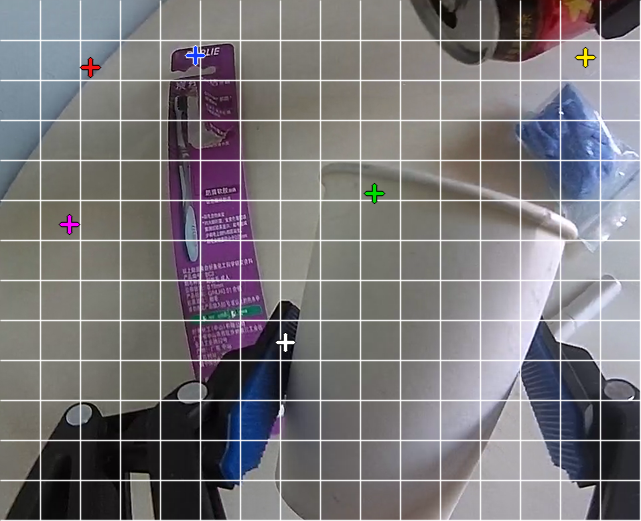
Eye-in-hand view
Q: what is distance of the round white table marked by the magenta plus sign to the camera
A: 24.9 cm.
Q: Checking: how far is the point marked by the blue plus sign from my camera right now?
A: 22.7 cm.
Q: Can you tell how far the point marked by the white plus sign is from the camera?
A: 10.1 cm.
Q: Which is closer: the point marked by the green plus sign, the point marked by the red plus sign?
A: The point marked by the green plus sign.
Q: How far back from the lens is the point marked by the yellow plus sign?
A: 18.1 cm.
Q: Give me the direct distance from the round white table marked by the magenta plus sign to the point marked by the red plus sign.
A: 13.5 cm.
